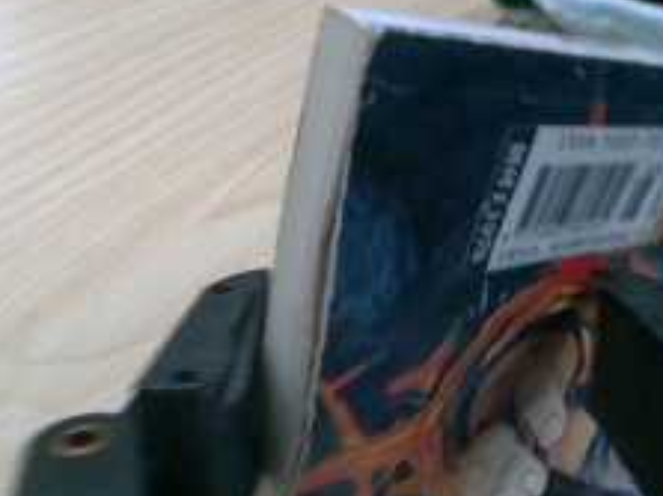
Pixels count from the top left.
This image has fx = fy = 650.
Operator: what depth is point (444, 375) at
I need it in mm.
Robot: 92 mm
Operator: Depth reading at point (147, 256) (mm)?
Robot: 197 mm
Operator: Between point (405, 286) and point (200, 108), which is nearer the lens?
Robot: Point (405, 286)
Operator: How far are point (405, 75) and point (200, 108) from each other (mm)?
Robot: 196 mm
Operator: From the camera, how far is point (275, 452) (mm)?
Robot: 76 mm
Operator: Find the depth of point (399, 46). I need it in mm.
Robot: 71 mm
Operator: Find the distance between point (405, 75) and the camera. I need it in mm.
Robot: 72 mm
